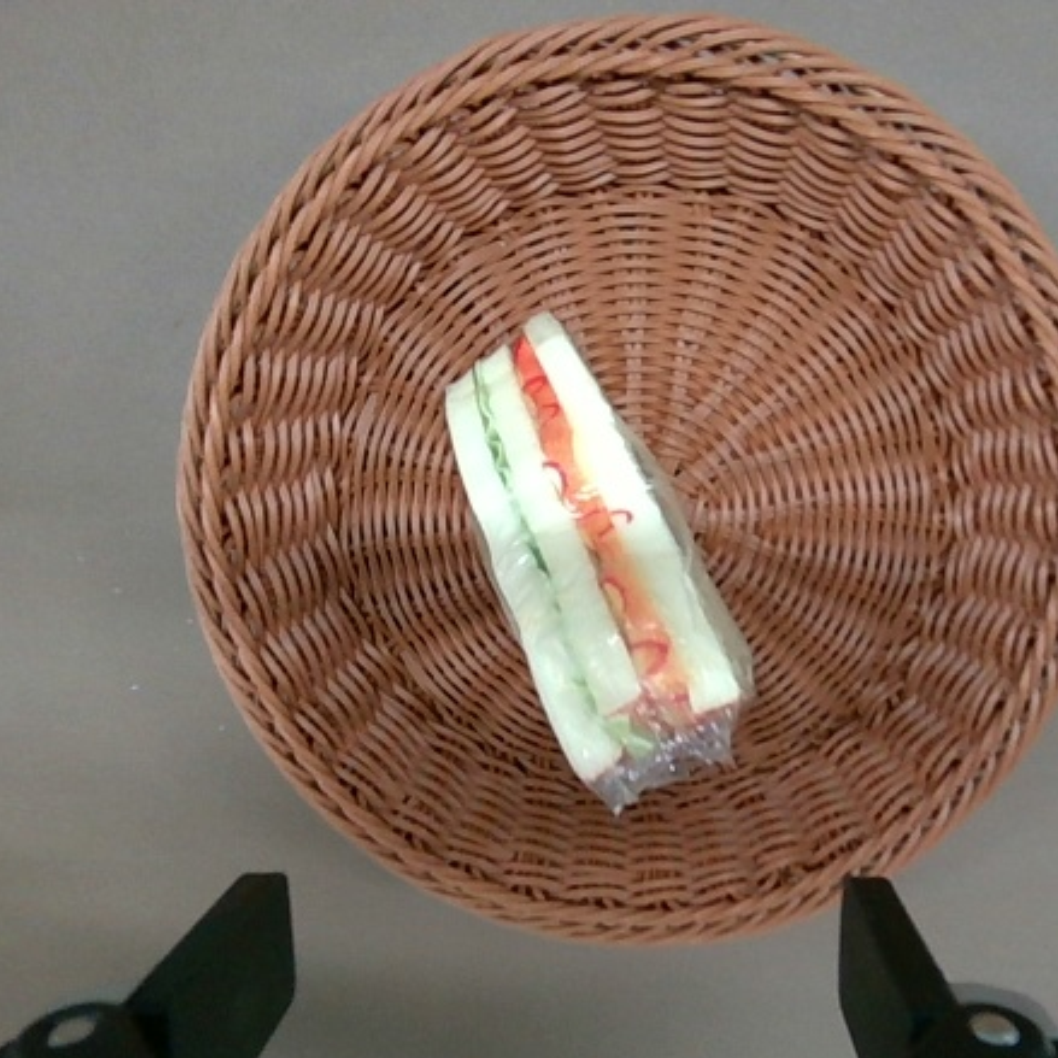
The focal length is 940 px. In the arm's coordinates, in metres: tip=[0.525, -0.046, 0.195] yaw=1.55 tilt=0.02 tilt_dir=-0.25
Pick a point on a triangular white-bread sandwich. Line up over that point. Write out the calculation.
Triangular white-bread sandwich: at (589, 567)
Spot straight below the gripper: (593, 753)
Gap right in the picture ≈ -0.002 m
Gap up in the picture ≈ 0.042 m
Picture right, in the arm's axes = (cos(yaw), sin(yaw)) = (cos(1.55), sin(1.55)) = (0.021, 1.000)
Picture up, in the arm's axes = (-sin(yaw), cos(yaw)) = (-1.000, 0.021)
Move = gap right · picture right + gap up · picture up = -0.002 · (0.021, 1.000) + 0.042 · (-1.000, 0.021) = (-0.042, -0.001) m
Target = tip + move = (0.525, -0.046) + (-0.042, -0.001) = (0.483, -0.047) m
Length of the move = √((-0.042)² + (-0.001)²) = 0.042 m
Lined up to begin with (within 0.02 m)? 0.042 ≥ 0.02, so no
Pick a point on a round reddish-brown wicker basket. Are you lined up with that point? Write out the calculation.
Round reddish-brown wicker basket: at (950, 362)
Spot straight below the gripper: (593, 753)
Gap right in the picture ≈ 0.117 m
Gap up in the picture ≈ 0.099 m
Picture right, in the arm's axes = (cos(yaw), sin(yaw)) = (cos(1.55), sin(1.55)) = (0.021, 1.000)
Picture up, in the arm's axes = (-sin(yaw), cos(yaw)) = (-1.000, 0.021)
Move = gap right · picture right + gap up · picture up = 0.117 · (0.021, 1.000) + 0.099 · (-1.000, 0.021) = (-0.097, 0.119) m
Target = tip + move = (0.525, -0.046) + (-0.097, 0.119) = (0.428, 0.073) m
Length of the move = √((-0.097)² + 0.119²) = 0.154 m
Lined up (within 0.02 m)? 0.154 ≥ 0.02, so no
